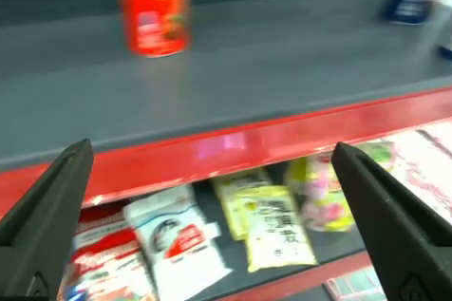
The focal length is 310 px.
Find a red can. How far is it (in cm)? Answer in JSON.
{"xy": [155, 8], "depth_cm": 32.3}
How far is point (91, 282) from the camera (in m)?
0.56
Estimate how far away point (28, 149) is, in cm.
24.6
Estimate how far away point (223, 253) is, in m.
0.64
